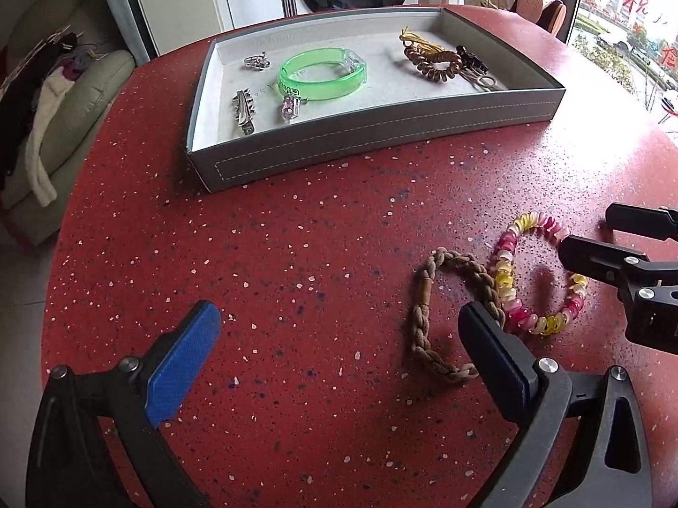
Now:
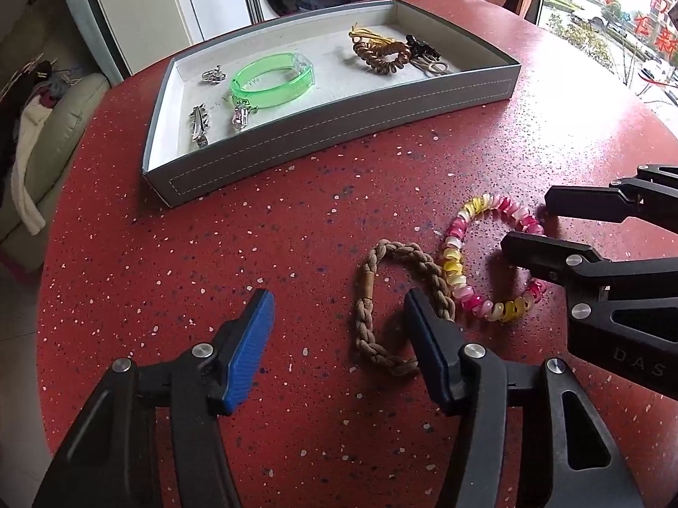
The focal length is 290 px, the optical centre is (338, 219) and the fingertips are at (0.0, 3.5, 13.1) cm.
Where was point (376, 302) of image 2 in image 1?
[431, 309]
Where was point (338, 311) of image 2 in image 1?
[393, 315]
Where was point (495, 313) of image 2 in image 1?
[538, 327]
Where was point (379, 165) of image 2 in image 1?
[433, 172]
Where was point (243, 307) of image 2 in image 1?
[291, 306]
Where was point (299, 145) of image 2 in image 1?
[353, 144]
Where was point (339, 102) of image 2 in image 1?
[395, 105]
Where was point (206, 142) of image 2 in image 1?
[252, 128]
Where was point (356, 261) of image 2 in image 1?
[412, 266]
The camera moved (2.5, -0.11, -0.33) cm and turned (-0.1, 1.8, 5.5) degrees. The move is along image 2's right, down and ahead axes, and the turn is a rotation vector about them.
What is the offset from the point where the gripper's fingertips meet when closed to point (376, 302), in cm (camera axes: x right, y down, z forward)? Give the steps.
Same point in image 1: (431, 309)
Lens distortion: too large to triangulate
Estimated depth ≈ 12.8 cm
Right of the camera = (x − centre x) × depth / focal length = (376 − 338) × 12.8 / 290 = 1.7 cm
Down from the camera = (y − centre y) × depth / focal length = (302 − 219) × 12.8 / 290 = 3.7 cm
Offset = (right, down, depth) − fingertips = (1.7, 3.7, 12.8) − (0.0, 3.5, 13.1) = (1.7, 0.2, -0.3) cm
Between the fingers? yes
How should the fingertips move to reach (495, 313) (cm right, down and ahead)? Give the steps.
Same point in image 1: (538, 327)
Lens distortion: too large to triangulate
Estimated depth ≈ 11.2 cm
Right of the camera ≈ 7.1 cm
Down from the camera ≈ 4.2 cm
Offset = (right, down, depth) − fingertips = (7.1, 4.2, 11.2) − (0.0, 3.5, 13.1) = (7.1, 0.7, -1.9) cm
Between the fingers? no
